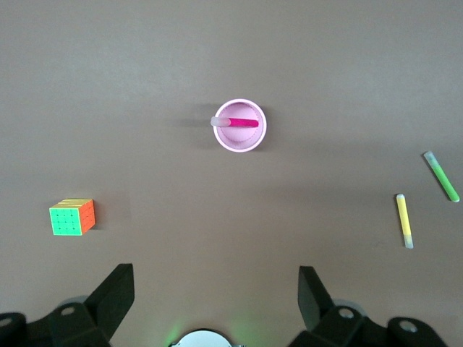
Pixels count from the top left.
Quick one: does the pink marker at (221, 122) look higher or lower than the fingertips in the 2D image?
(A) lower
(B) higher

(B) higher

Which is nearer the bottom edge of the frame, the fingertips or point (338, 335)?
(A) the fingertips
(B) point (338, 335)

(B) point (338, 335)

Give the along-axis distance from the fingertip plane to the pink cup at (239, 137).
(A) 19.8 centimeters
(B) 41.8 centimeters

(B) 41.8 centimeters

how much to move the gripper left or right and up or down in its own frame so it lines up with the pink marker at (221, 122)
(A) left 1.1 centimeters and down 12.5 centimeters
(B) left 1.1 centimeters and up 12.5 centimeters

(B) left 1.1 centimeters and up 12.5 centimeters

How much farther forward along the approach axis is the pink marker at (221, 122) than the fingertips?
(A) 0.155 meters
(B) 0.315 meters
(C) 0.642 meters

(B) 0.315 meters

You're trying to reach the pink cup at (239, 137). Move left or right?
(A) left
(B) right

(B) right

